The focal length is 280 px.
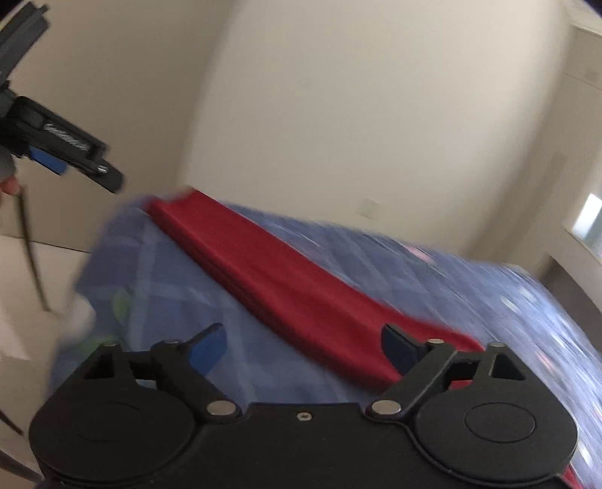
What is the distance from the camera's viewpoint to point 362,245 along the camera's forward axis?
1.419 ft

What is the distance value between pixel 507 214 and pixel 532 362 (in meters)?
1.59

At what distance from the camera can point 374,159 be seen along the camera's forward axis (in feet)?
3.93

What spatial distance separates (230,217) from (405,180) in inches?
47.40

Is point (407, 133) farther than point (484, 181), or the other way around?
point (484, 181)

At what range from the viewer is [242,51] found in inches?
30.04

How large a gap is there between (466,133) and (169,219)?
59.68 inches

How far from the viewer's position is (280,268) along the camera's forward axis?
29.2 centimetres

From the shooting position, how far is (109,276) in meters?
0.20

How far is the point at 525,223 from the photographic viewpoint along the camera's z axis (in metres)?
1.41

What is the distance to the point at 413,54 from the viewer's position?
89.6cm

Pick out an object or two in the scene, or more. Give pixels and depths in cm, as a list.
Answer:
- sleeve [286, 278]: 28.1 cm

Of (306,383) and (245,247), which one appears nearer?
(306,383)

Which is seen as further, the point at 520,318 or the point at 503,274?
the point at 503,274

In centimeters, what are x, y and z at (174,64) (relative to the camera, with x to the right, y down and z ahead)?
(-35.4, -53.2, 56.9)

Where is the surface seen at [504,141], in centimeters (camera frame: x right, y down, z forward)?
(122.7, -72.1, 129.5)

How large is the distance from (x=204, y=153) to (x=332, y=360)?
38.99 inches

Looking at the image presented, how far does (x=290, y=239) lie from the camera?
0.37 m
